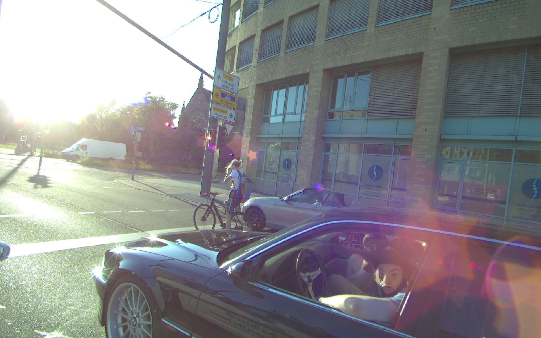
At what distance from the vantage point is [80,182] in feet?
45.3

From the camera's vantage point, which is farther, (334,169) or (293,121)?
(293,121)

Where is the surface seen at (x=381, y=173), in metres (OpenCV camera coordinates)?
(5.00, -0.12, 12.71)

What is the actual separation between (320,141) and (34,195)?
11769 millimetres

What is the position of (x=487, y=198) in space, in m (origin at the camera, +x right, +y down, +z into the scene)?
(8.01, 0.79, 10.32)

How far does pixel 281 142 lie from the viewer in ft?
56.0

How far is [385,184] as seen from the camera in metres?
12.6

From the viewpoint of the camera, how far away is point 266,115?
61.8 ft

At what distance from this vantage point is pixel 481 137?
10277 millimetres

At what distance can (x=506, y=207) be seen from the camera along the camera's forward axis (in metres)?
9.98

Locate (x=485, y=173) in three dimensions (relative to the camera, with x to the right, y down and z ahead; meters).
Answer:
(8.00, -0.11, 10.43)

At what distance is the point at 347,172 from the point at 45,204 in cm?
1169

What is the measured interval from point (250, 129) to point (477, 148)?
12.2 metres

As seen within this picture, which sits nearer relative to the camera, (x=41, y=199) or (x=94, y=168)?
(x=41, y=199)

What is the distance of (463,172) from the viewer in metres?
10.8

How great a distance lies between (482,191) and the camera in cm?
1045

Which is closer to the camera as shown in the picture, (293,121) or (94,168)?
(293,121)

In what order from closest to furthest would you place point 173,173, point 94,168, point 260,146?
point 260,146 < point 94,168 < point 173,173

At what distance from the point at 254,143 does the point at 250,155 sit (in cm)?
80

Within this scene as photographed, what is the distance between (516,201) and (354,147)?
7.29 m

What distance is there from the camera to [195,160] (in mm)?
69469

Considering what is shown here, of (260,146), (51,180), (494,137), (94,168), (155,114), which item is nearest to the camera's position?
(494,137)

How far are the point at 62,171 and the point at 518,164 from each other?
23645 mm
